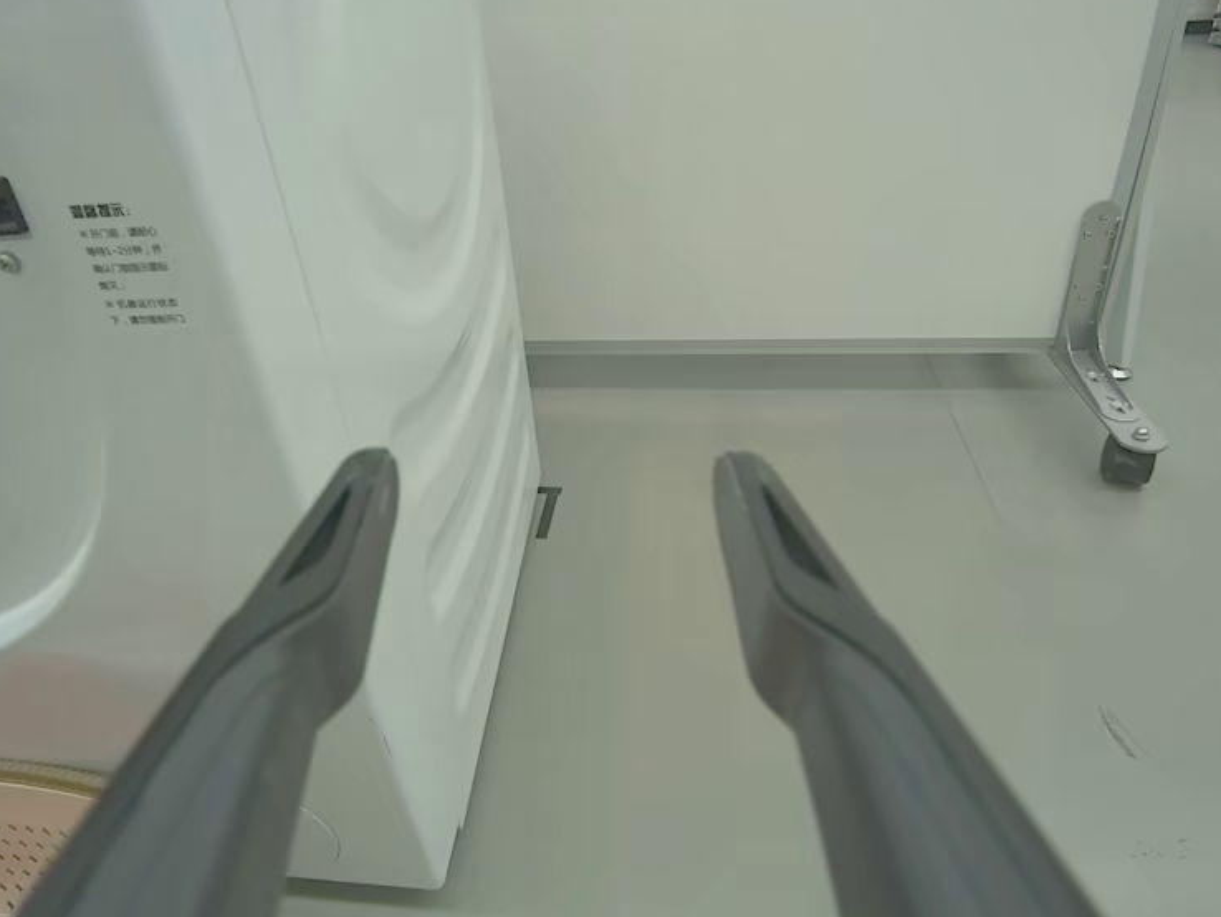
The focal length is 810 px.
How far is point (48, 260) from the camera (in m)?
0.29
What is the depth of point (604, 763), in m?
0.59
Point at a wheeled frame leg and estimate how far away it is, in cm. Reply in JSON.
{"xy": [1130, 452], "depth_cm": 73.9}
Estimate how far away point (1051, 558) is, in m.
0.70
